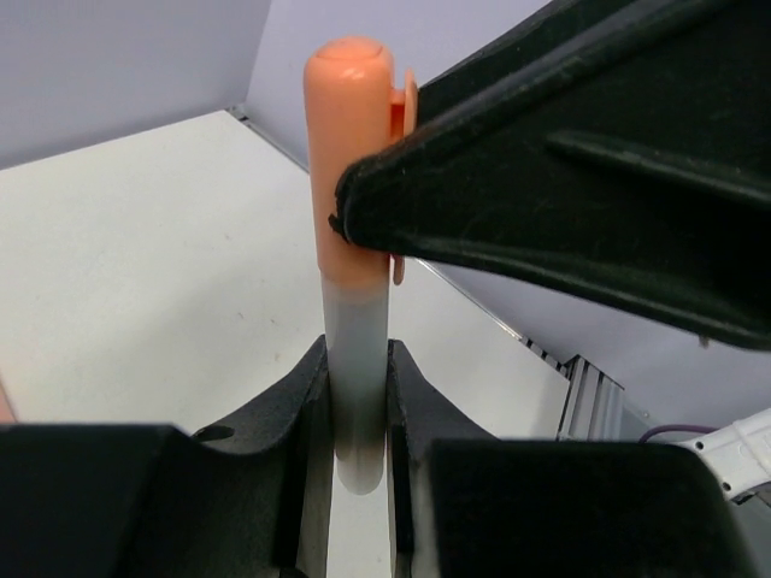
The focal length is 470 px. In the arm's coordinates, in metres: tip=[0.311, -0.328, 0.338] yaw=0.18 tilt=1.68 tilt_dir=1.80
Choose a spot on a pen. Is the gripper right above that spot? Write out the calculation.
Pen: pixel (357, 114)
Where the gripper would land: (365, 348)
Offset right in the image ≈ -0.034 m
Offset up in the image ≈ -0.023 m (measured parallel to the ground, though from here the point appears above the landing spot)
Image right, in the arm's axes = (cos(yaw), sin(yaw)) = (cos(0.18), sin(0.18)) = (0.984, 0.179)
Image up, in the arm's axes = (-sin(yaw), cos(yaw)) = (-0.179, 0.984)
Move = offset right · image right + offset up · image up = -0.034 · (0.984, 0.179) + (-0.023) · (-0.179, 0.984) = (-0.029, -0.029) m
Target = tip + move = (0.311, -0.328) + (-0.029, -0.029) = (0.282, -0.357) m
Length of the move = √((-0.029)² + (-0.029)²) = 0.041 m
Lined up (within 0.02 m)? 0.041 ≥ 0.02, so no
